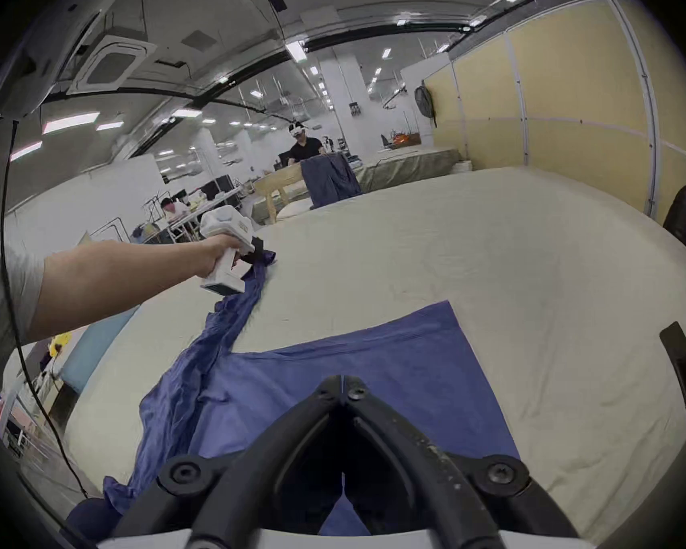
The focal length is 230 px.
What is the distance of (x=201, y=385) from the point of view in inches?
12.20

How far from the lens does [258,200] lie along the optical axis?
2.080 m

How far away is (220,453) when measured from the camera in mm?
203

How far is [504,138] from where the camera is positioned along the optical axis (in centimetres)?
127.6

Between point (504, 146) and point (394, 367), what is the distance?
1.954 meters

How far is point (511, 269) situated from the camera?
0.314 metres

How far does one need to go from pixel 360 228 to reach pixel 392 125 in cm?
659.8

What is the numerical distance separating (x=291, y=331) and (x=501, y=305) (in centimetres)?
32.9

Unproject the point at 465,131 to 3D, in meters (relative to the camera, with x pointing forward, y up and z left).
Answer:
(1.822, 1.473, -1.250)

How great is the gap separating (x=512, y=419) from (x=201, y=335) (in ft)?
1.751

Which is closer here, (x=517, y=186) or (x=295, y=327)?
(x=295, y=327)

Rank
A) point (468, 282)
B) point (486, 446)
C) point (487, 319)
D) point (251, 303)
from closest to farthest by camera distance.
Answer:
point (486, 446) < point (487, 319) < point (468, 282) < point (251, 303)

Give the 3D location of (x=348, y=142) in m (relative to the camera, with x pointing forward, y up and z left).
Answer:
(5.711, 3.703, -0.128)

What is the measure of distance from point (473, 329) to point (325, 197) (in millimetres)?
996

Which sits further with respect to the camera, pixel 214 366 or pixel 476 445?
pixel 214 366

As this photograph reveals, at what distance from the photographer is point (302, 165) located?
1032 mm

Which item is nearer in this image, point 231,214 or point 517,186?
point 231,214

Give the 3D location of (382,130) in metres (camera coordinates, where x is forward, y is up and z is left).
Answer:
(5.615, 4.103, -1.097)

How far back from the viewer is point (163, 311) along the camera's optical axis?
64.2 cm

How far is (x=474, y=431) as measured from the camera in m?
0.158

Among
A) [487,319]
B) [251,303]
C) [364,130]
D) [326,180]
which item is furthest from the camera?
[364,130]

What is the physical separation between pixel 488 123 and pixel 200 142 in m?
8.179

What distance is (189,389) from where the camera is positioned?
30.0 cm
